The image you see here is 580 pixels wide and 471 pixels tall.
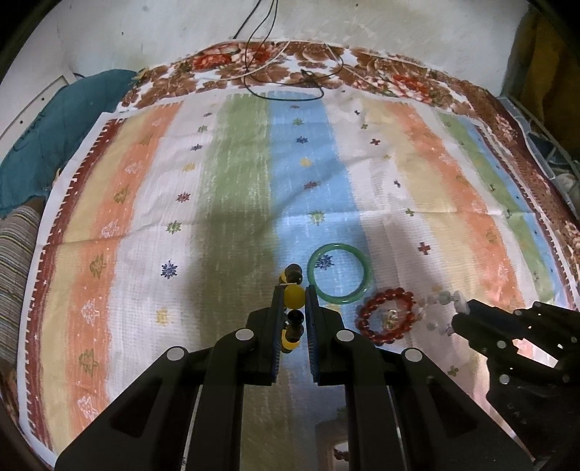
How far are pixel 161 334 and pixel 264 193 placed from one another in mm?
226

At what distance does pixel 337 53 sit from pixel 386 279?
2.451 ft

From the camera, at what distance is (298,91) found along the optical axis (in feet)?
1.57

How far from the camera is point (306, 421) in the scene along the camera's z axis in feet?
0.54

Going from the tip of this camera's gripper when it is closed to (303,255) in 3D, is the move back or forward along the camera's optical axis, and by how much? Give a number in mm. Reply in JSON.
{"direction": "forward", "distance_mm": 131}

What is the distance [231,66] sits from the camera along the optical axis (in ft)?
1.75

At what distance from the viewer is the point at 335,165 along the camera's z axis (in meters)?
0.34

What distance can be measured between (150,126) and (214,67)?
1.064ft

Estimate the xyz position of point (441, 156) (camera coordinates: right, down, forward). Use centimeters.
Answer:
(33.0, -18.4, 39.4)

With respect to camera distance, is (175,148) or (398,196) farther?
(175,148)

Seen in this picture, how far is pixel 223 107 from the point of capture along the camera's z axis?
1.391 feet

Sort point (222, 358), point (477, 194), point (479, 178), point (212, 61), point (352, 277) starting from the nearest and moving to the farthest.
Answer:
point (222, 358) < point (352, 277) < point (477, 194) < point (479, 178) < point (212, 61)

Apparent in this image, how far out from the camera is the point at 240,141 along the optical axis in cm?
36.2

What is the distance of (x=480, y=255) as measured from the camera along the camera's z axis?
10.72 inches

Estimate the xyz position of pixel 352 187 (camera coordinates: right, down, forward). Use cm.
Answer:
(8.6, -7.6, 31.5)

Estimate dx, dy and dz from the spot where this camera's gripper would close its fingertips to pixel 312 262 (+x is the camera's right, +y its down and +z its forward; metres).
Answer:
(0.022, -0.008, 0.128)

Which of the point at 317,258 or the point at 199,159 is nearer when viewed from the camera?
the point at 317,258

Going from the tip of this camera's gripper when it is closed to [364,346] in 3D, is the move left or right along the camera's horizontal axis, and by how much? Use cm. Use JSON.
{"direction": "right", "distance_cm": 2.6}

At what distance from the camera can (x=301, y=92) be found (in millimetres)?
476

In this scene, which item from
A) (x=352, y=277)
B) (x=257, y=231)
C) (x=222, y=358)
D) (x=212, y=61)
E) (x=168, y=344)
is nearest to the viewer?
(x=222, y=358)

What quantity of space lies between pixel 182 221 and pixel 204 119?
0.868ft

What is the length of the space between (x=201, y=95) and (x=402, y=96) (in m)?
0.59

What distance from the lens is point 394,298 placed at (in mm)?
237

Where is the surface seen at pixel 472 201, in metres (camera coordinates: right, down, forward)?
(0.352, -0.073, 0.331)

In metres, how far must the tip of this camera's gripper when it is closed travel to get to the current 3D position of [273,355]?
0.06

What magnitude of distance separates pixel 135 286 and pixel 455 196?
0.53 m
